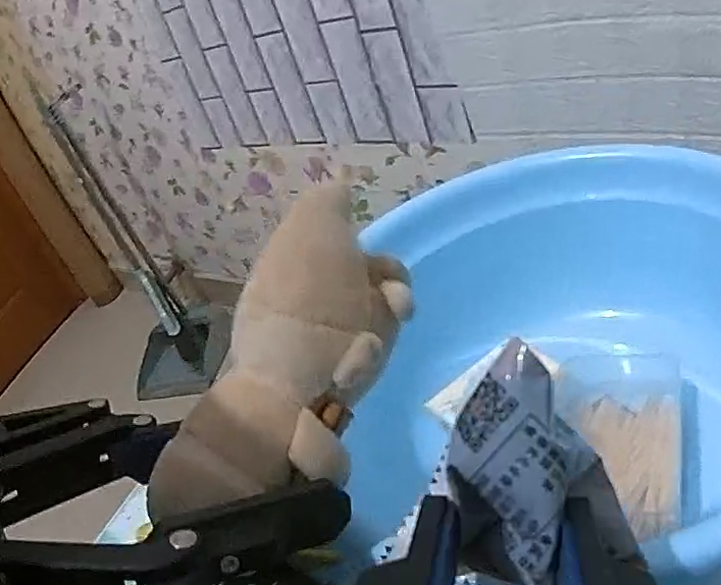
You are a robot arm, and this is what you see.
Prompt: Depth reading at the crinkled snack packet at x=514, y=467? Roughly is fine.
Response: 11 cm.

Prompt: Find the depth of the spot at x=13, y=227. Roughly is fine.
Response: 198 cm.

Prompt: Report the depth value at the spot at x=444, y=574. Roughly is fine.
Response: 9 cm.

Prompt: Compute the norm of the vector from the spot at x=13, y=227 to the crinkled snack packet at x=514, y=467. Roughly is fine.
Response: 228 cm.

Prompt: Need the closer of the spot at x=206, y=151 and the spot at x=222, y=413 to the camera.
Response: The spot at x=222, y=413.

